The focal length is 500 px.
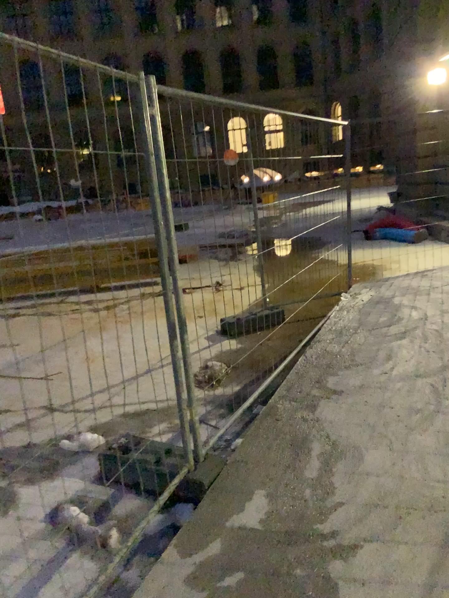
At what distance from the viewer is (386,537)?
6.35 ft

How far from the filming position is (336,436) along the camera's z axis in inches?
104

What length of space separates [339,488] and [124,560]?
0.97 metres

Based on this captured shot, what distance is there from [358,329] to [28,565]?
9.66 ft

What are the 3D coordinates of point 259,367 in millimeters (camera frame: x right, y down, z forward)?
(240, 493, 3297)

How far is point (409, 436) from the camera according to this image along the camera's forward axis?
255 cm

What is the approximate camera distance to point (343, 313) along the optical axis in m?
4.57

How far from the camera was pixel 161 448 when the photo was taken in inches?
105

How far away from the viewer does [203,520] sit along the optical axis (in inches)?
85.0

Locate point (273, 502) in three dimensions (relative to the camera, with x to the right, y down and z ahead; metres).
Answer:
(0.22, 0.93, 2.20)

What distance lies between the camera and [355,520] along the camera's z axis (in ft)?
6.70

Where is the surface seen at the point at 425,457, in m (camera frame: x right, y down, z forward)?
(0.96, 0.79, 2.36)

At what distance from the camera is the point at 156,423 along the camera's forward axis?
326 centimetres

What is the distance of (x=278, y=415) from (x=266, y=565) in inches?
44.4

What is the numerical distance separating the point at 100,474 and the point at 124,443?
21cm

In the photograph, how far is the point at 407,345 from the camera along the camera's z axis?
365 centimetres
